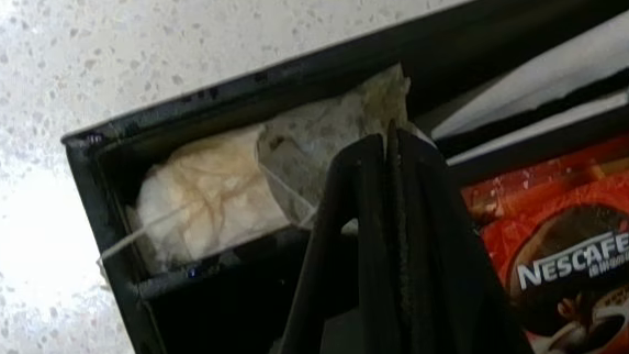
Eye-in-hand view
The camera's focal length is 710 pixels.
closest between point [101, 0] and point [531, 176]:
point [531, 176]
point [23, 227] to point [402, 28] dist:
0.143 metres
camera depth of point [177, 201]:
0.162 metres
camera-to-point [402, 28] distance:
0.172 metres
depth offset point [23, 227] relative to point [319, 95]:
0.066 metres
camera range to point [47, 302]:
0.232 metres
